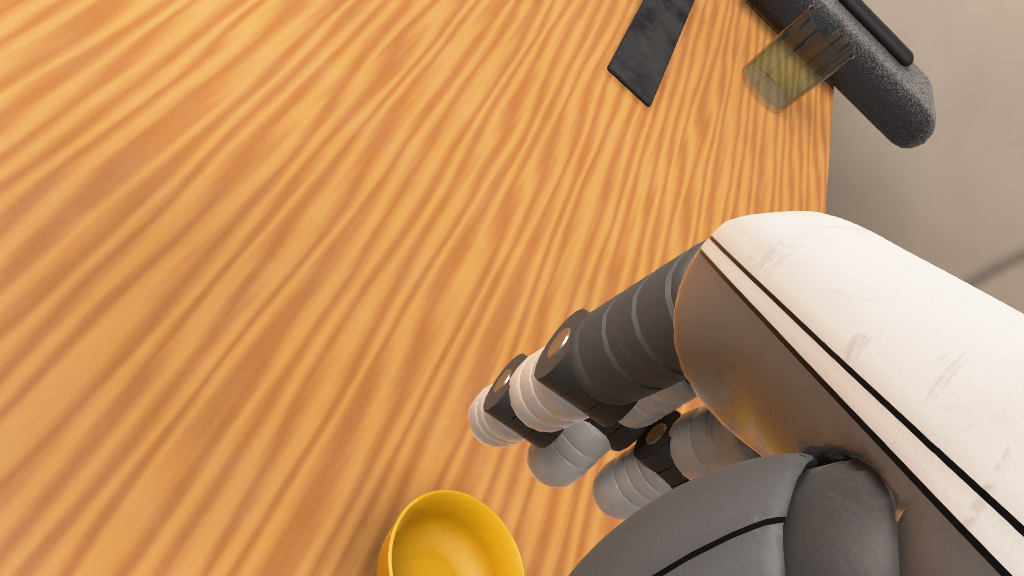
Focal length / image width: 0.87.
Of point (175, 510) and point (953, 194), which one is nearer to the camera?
point (175, 510)

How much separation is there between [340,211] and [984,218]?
171.7cm

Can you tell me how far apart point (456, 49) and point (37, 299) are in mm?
471

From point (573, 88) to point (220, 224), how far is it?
468 millimetres

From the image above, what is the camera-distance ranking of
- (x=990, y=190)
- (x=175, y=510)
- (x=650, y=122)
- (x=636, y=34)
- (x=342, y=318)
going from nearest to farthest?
(x=175, y=510)
(x=342, y=318)
(x=650, y=122)
(x=636, y=34)
(x=990, y=190)

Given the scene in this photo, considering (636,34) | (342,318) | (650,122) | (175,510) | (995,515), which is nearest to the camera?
(995,515)

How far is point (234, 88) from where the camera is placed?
629 millimetres

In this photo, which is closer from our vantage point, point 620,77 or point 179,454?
point 179,454

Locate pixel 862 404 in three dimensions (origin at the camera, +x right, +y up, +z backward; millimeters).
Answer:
(41, -14, -105)

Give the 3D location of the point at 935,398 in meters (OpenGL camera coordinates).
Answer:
(0.046, -0.012, -0.097)

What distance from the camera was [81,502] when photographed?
16.79 inches

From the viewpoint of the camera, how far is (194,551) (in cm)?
44.7

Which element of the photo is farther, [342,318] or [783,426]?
[342,318]

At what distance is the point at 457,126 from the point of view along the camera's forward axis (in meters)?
0.77

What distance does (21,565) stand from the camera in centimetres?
39.8

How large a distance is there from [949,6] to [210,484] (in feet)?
5.54

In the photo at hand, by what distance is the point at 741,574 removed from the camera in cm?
9.8

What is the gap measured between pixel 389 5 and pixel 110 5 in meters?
0.26

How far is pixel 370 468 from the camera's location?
0.53m

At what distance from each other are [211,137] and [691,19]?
0.81m

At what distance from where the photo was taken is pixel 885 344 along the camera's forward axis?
0.11m

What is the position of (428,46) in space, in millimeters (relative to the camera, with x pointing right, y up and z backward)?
(-75, 218, -802)

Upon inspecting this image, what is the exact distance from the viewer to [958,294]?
11.5 centimetres
